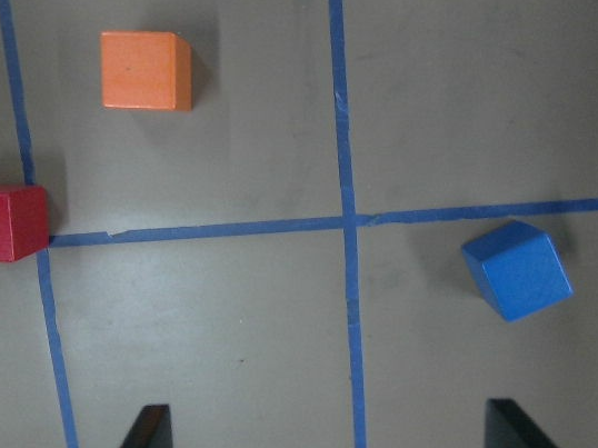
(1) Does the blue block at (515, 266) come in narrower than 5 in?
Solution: yes
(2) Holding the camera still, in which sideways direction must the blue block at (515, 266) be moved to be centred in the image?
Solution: left
